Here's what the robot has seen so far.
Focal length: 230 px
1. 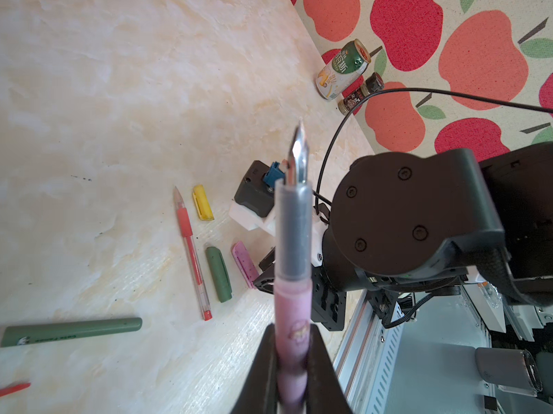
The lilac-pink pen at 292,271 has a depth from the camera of 2.6 inches.
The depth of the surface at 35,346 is 7.0 inches.
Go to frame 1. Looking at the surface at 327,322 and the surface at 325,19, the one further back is the surface at 325,19.
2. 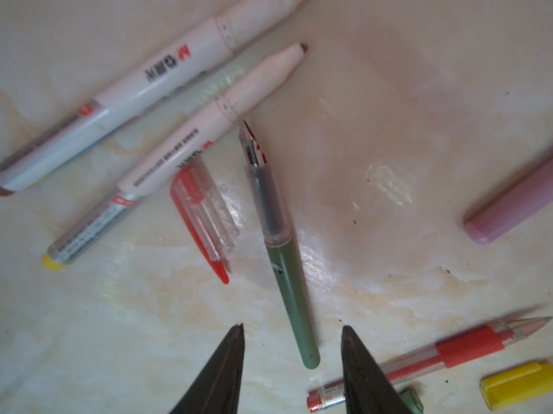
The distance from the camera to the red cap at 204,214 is 3.8 inches.
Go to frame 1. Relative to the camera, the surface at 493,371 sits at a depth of 23.1 inches.
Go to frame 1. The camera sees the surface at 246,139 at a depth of 14.1 inches.
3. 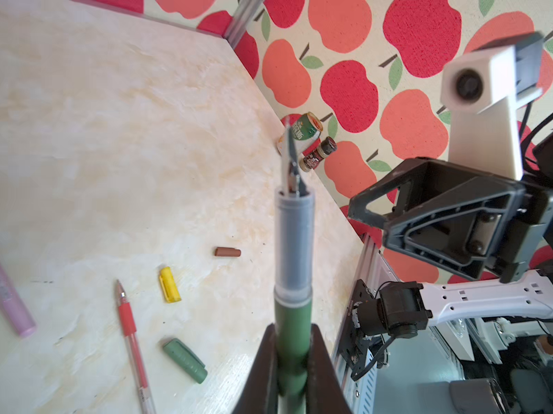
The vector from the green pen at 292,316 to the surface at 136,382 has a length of 10.1 inches.
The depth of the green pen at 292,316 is 2.7 inches.
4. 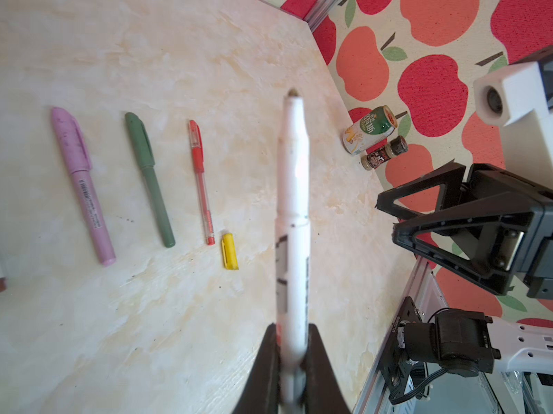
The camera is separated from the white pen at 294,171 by 2.3 inches.
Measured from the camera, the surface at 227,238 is 11.1 inches away.
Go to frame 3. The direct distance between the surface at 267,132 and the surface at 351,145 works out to 10.2 inches.
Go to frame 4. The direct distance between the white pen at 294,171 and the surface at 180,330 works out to 9.1 inches.
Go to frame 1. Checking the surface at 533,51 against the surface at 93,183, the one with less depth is the surface at 93,183.
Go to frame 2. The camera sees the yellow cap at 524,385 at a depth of 5.0 inches.
